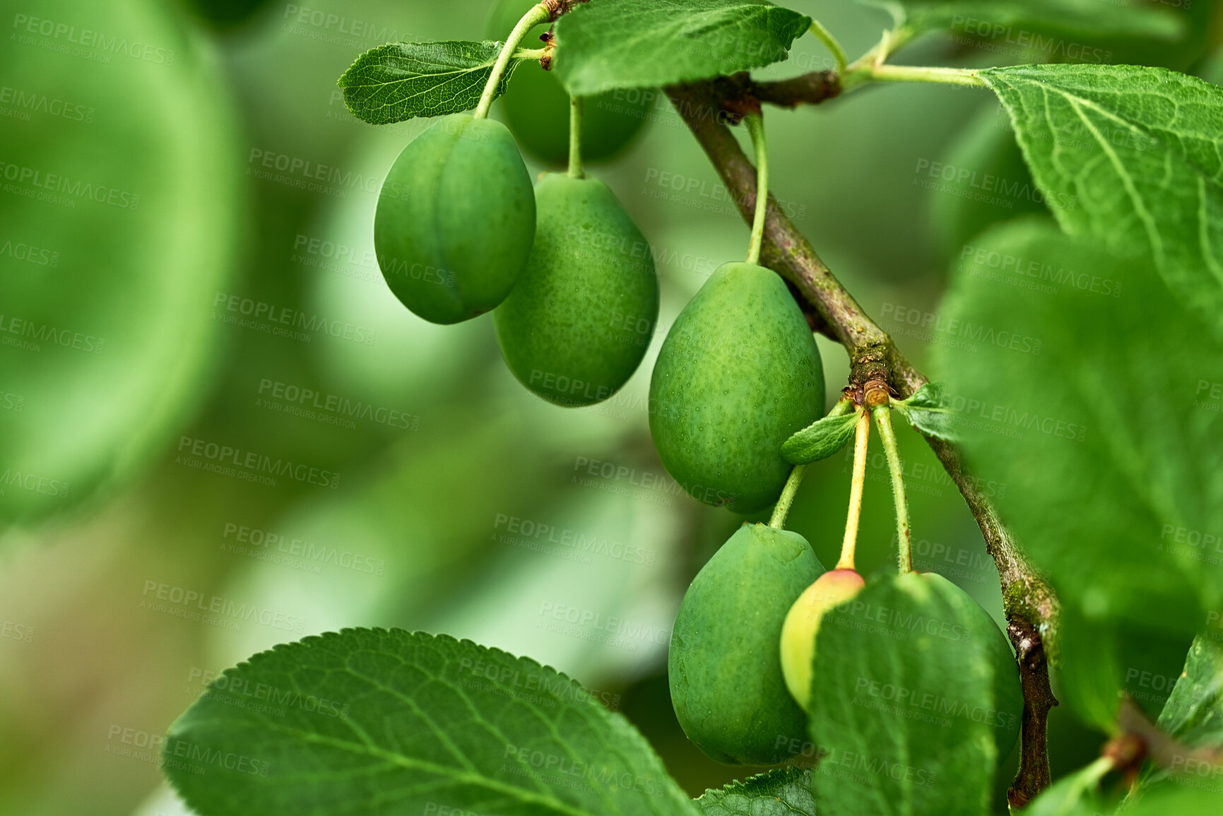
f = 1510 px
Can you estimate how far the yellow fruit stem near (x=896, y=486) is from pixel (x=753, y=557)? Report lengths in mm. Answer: approx. 22 mm
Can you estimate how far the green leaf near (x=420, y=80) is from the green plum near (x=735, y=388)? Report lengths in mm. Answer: approx. 65 mm
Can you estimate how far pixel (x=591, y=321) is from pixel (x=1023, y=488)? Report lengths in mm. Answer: approx. 88 mm
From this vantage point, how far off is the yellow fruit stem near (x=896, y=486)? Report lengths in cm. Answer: approx. 21 cm
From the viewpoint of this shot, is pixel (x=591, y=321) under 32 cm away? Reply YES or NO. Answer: YES
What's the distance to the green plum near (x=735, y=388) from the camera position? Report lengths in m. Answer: approx. 0.21 m
